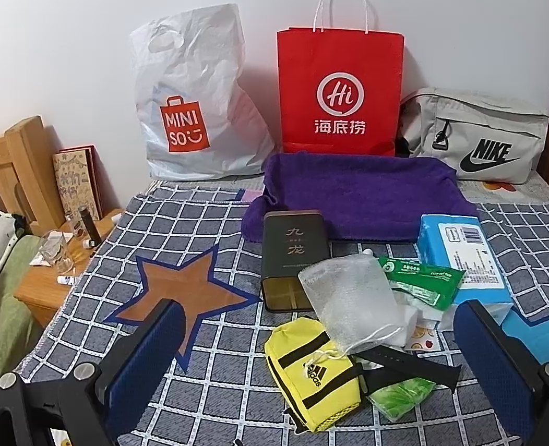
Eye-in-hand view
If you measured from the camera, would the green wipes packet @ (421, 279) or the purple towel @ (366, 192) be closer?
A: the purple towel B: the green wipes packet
B
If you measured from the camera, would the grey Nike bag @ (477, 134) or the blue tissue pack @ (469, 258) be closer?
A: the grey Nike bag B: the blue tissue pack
B
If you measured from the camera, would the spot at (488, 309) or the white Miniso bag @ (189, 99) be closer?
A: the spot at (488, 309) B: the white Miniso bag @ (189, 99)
A
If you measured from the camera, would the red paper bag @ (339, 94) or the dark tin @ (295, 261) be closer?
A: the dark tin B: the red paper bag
A
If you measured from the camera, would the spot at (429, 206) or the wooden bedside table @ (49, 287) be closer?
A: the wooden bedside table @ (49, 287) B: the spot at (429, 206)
B
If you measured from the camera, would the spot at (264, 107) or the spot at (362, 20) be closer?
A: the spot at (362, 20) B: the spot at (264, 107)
A
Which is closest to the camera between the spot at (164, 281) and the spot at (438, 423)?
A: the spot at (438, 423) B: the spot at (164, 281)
A
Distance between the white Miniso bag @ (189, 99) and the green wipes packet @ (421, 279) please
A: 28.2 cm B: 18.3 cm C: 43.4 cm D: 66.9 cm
C
